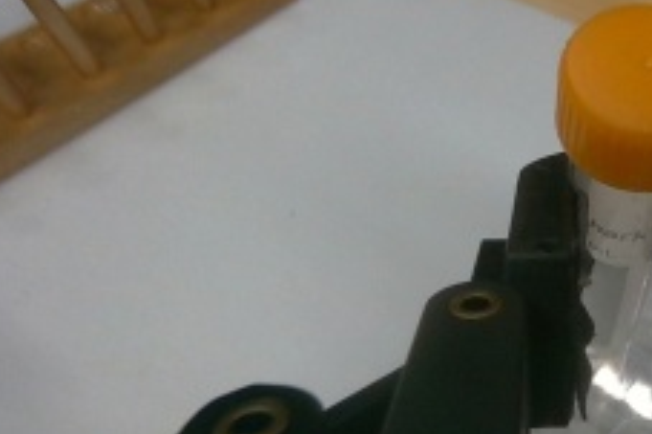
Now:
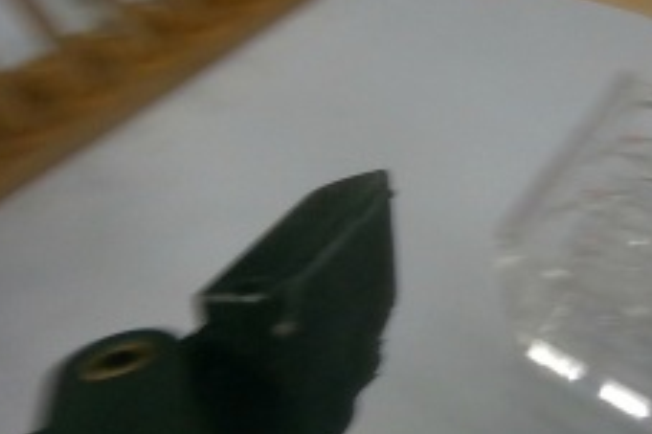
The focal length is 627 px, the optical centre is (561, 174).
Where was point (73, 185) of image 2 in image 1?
out of view
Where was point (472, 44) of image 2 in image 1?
[458, 77]
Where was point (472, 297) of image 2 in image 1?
hidden
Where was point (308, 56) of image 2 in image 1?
[276, 77]
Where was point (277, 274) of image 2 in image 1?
on the gripper
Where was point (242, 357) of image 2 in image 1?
on the gripper
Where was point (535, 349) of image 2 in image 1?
out of view
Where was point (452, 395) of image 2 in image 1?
out of view
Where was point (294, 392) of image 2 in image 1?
on the gripper
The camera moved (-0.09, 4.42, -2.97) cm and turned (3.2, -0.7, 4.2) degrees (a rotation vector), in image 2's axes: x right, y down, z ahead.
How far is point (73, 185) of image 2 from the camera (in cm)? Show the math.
In image 1: out of view, so can't triangulate
Depth ≈ 27.9 cm
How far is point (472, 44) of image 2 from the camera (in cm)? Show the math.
In image 1: (458, 77)
Lens distortion: small
Corrected for the turn = (458, 77) rotated by (-3.2, 0.7, -4.2) degrees = (461, 120)
Shift in y = 120 - 44 = 76 px
Pixels from centre = 120 - 174 = -54 px
Depth = (focal length * move down - pixels from centre * move ahead) / shift = (627 * 4.42 - (-54) * (-2.97)) / 76 = (2771.34 - 160.38) / 76 = 2610.96 / 76 = 34.4 cm
